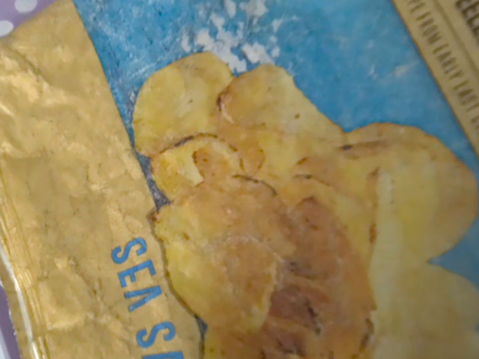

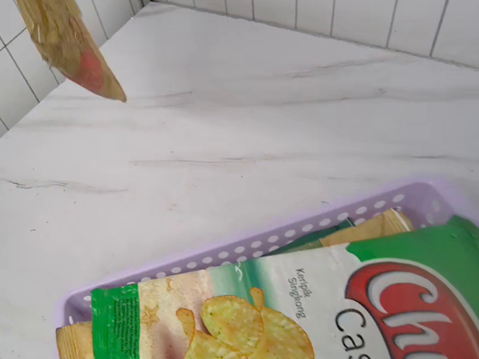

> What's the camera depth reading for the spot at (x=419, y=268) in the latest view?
312 millimeters
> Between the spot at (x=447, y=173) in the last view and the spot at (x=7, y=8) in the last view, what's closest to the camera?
the spot at (x=447, y=173) in the last view
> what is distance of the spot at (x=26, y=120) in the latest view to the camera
637 millimeters
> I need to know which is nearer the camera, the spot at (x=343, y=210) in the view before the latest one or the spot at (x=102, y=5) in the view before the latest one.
the spot at (x=343, y=210) in the view before the latest one
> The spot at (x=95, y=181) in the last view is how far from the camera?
521 millimeters
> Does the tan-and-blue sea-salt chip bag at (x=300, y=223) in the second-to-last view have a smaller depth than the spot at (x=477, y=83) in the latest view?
yep
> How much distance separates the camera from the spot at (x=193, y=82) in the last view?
620 millimeters
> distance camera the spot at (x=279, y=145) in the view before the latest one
117 millimeters
